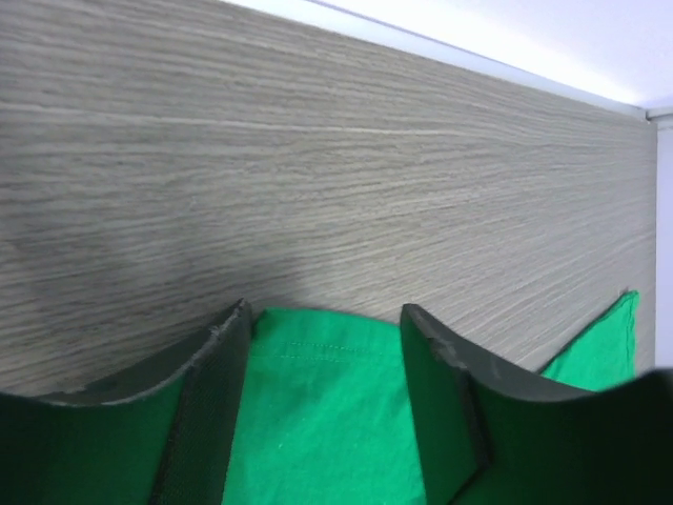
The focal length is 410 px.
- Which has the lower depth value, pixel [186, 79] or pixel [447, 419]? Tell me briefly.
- Between pixel [186, 79] and pixel [447, 419], the one more in the foreground is pixel [447, 419].
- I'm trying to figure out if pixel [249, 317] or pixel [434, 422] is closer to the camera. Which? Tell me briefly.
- Looking at pixel [249, 317] and pixel [434, 422], the camera sits closer to pixel [434, 422].
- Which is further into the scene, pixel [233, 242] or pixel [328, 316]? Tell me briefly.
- Of pixel [233, 242] and pixel [328, 316], the one sitting further away is pixel [328, 316].
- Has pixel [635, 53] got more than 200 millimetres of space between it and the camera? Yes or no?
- yes
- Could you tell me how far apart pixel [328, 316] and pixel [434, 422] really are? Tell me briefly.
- Pixel [434, 422] lies at a distance from pixel [328, 316] of about 86 millimetres.
